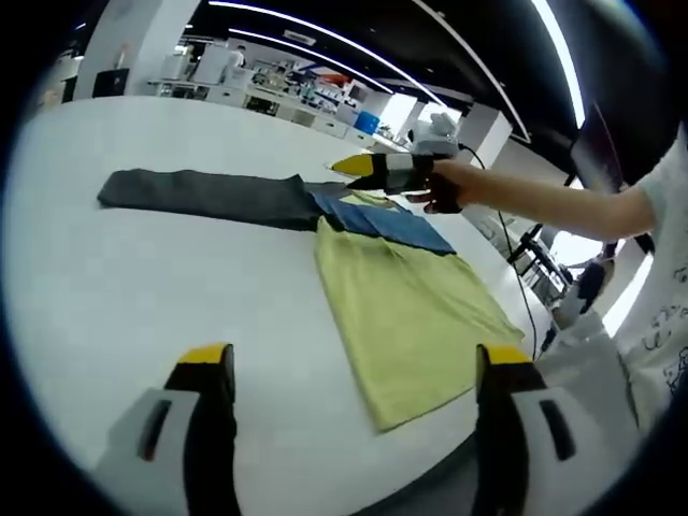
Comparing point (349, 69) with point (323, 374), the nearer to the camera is point (323, 374).
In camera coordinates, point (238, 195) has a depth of 272 mm.
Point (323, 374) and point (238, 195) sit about 247 mm from each other.
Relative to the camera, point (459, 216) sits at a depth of 934 mm.
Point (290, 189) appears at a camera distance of 352 mm.
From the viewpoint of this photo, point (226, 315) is 149 mm away.
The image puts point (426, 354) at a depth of 212 mm.
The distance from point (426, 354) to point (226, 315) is 194 mm.
